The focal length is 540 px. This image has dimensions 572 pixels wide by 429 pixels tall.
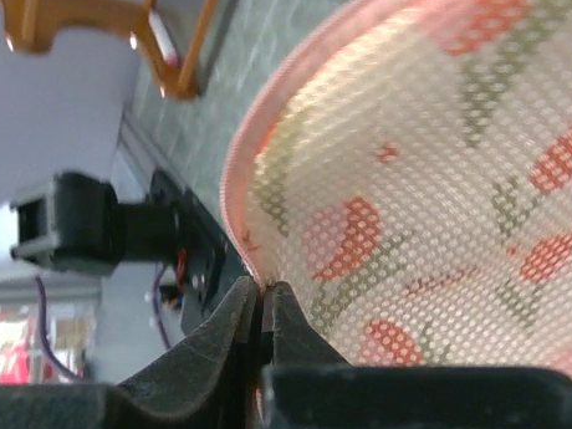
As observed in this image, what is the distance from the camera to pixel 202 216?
527mm

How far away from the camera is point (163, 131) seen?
0.635 m

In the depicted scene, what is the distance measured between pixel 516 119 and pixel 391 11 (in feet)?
0.132

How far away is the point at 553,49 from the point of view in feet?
0.396

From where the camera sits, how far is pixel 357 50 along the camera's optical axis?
4.81 inches

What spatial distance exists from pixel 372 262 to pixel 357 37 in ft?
0.195

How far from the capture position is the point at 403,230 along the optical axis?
0.143 meters

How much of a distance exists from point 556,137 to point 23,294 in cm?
83.3

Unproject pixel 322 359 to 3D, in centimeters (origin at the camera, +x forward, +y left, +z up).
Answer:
(8.6, -0.6, -2.3)

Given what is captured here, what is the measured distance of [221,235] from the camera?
1.598 ft

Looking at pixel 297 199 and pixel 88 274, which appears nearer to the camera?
pixel 297 199

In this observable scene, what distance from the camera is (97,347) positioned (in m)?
0.870

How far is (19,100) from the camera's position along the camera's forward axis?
2.371ft

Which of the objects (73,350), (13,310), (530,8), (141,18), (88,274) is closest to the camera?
(530,8)

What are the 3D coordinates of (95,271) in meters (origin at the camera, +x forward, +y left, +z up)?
(0.497, 0.176, -0.053)

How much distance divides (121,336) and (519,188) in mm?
700

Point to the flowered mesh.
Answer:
(546, 174)

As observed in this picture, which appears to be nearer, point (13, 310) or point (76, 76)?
point (76, 76)
